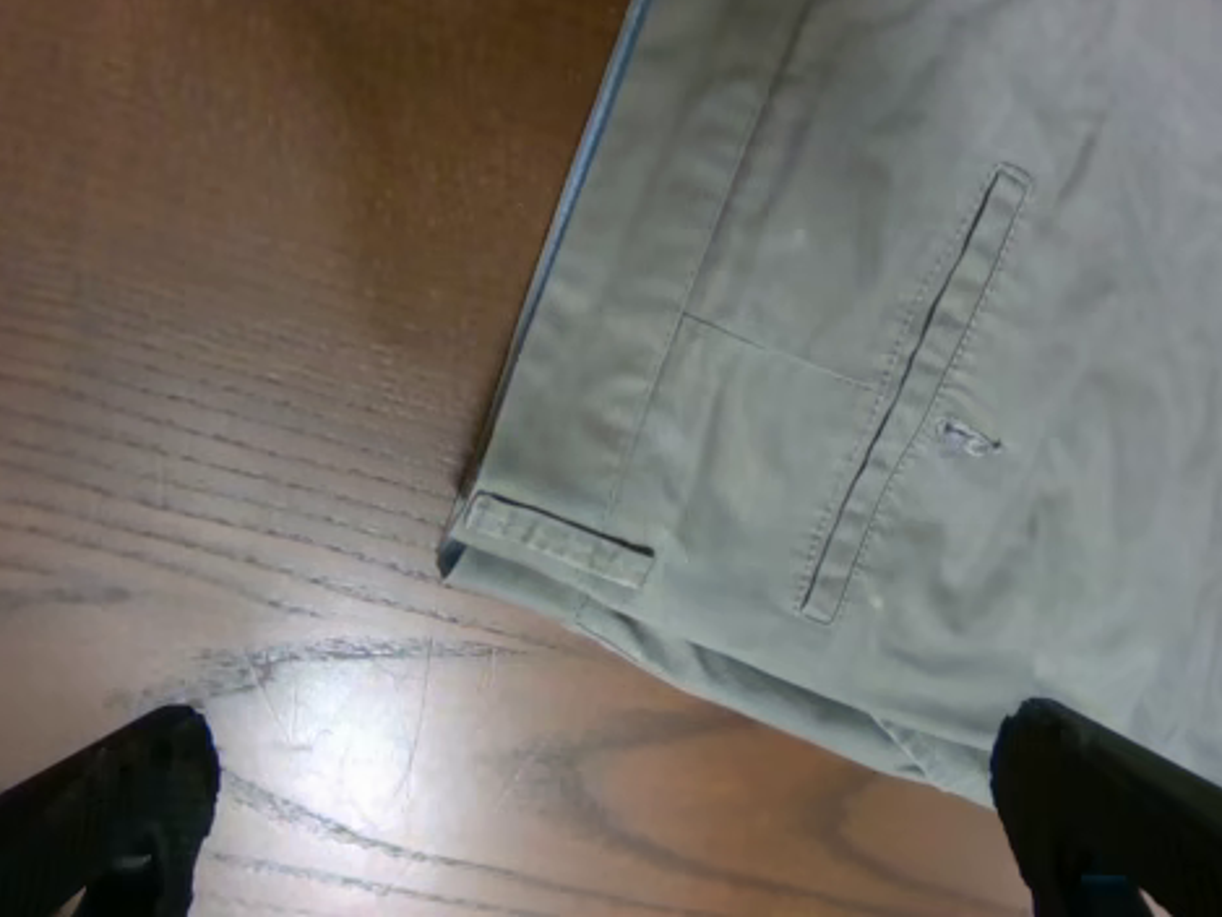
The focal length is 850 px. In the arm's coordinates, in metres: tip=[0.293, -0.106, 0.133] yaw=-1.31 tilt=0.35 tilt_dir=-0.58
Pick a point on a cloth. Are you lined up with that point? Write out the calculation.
Cloth: at (962, 444)
Spot straight below the gripper: (475, 478)
Offset right in the image ≈ 0.141 m
Offset up in the image ≈ 0.002 m
Image right, in the arm's axes = (cos(yaw), sin(yaw)) = (cos(-1.31), sin(-1.31)) = (0.258, -0.966)
Image up, in the arm's axes = (-sin(yaw), cos(yaw)) = (0.966, 0.258)
Move = offset right * image right + offset up * image up = 0.141 * (0.258, -0.966) + 0.002 * (0.966, 0.258) = (0.038, -0.136) m
New position = tip + move = (0.293, -0.106) + (0.038, -0.136) = (0.331, -0.242) m
Distance to move = sqrt(0.038^2 + (-0.136)^2) = 0.141 m
Lined up (within 0.02 m)? 0.141 >= 0.02, so no
